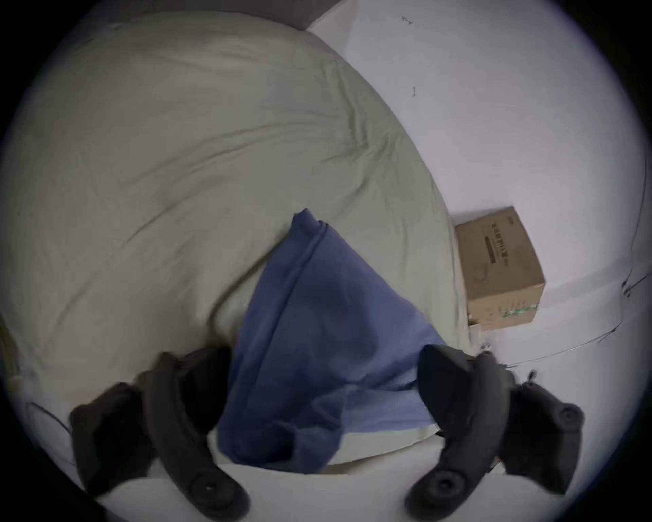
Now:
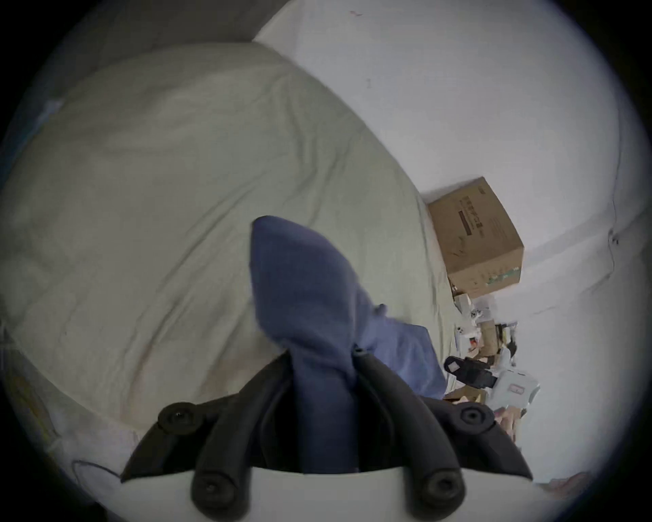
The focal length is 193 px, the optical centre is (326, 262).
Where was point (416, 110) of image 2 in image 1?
[458, 127]
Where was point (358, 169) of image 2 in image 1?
[402, 164]
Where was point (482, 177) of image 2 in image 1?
[512, 207]
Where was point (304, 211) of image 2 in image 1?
[354, 174]
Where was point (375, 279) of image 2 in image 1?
[414, 277]
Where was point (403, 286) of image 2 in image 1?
[435, 295]
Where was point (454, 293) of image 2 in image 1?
[469, 321]
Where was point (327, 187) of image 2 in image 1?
[375, 165]
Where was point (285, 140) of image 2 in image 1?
[338, 108]
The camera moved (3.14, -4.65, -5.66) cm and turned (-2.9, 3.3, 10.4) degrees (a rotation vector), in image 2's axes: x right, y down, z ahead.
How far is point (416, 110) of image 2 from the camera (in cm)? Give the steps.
In image 1: (458, 127)
Lens distortion: too large to triangulate
Depth by eye ≈ 73.1 cm
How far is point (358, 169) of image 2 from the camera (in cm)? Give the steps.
In image 1: (402, 164)
Lens distortion: too large to triangulate
Depth by eye ≈ 48.0 cm
